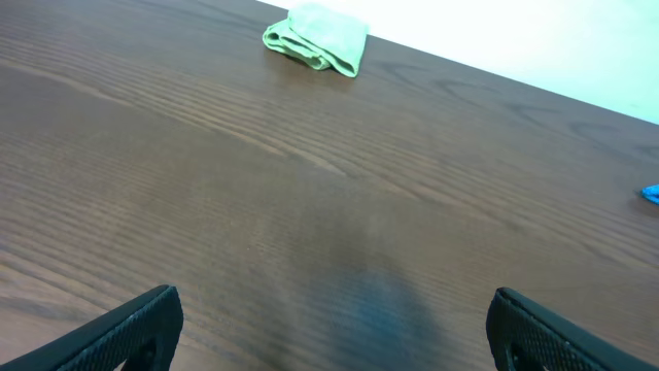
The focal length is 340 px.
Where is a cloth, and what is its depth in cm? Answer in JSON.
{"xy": [319, 36], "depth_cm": 43.7}
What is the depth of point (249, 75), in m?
0.408
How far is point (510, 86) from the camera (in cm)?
53.9
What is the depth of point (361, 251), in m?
0.267
